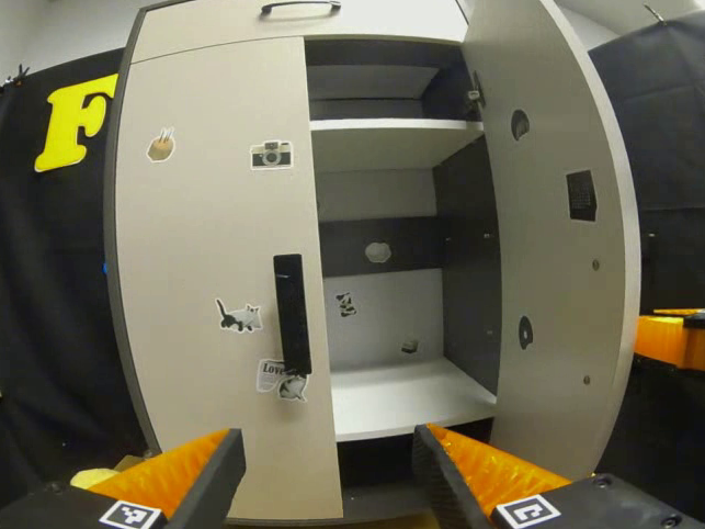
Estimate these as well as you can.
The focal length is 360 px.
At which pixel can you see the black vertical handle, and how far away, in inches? <291, 313>, 14.6 in
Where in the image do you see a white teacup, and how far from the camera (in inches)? White teacup not found.
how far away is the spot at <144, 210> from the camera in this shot Roughly 14.8 in.
